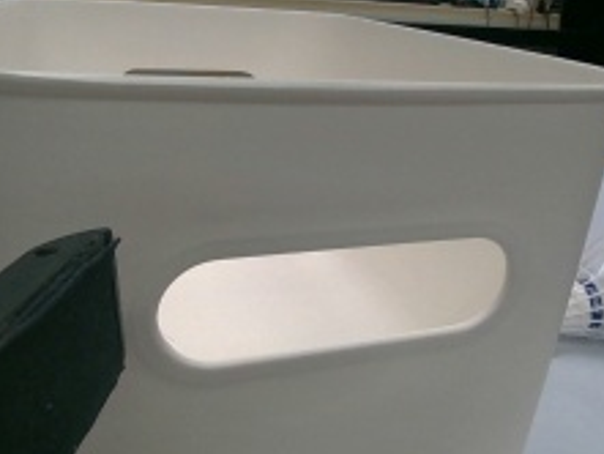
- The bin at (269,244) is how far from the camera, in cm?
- I'd say 12.4 cm.
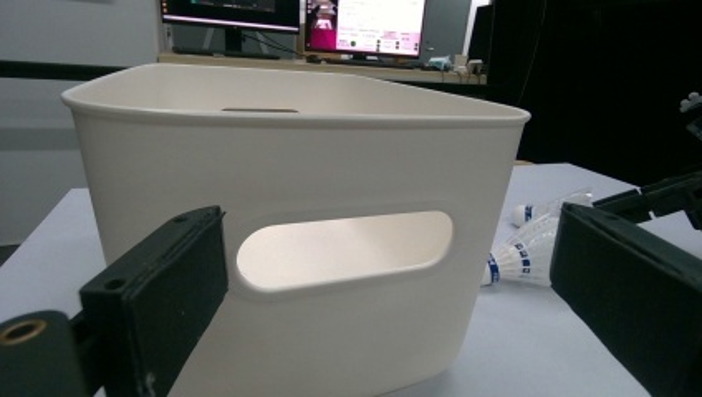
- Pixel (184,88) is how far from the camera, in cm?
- I'd say 31.2 cm.
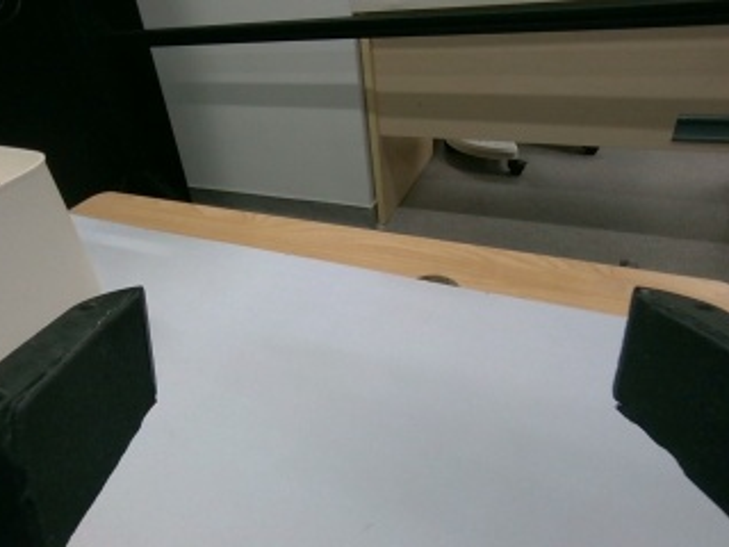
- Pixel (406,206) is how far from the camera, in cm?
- I'd say 179.8 cm.
